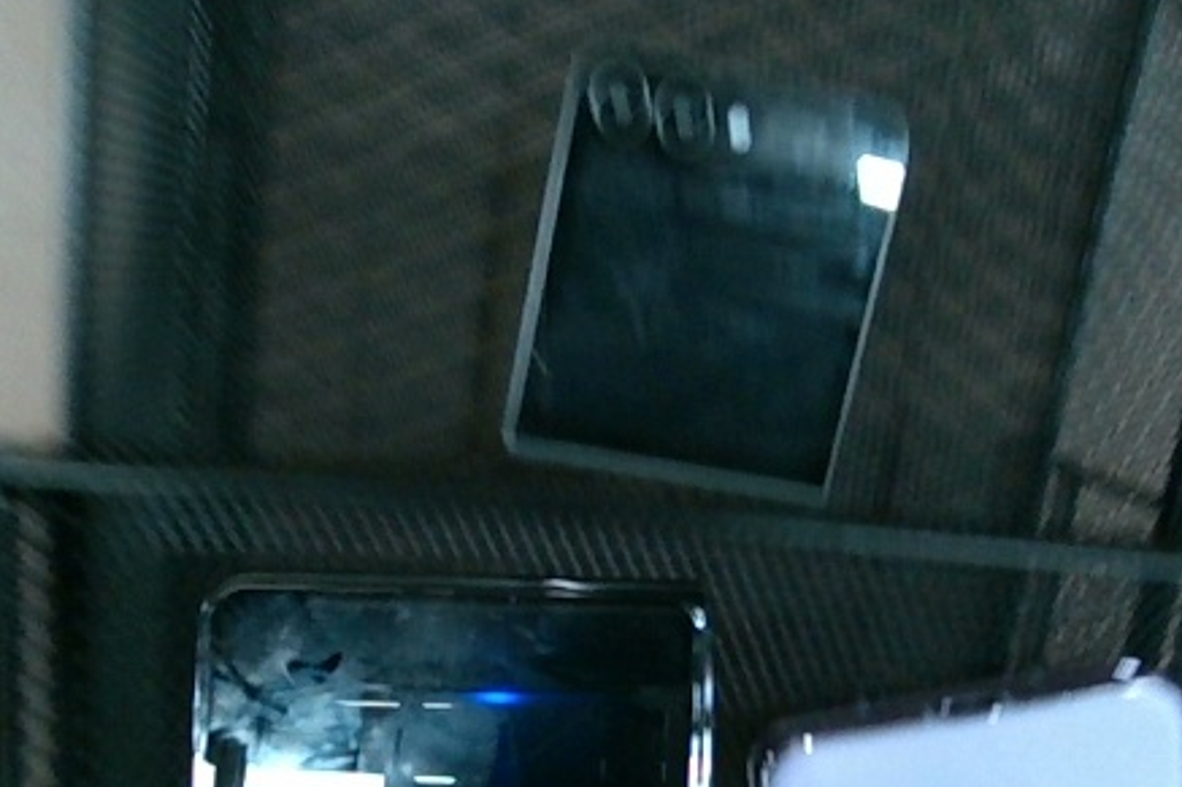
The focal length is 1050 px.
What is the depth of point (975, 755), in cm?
18.3
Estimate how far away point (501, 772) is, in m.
0.144
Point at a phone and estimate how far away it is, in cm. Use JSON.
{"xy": [720, 204], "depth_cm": 21.5}
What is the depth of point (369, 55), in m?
0.277
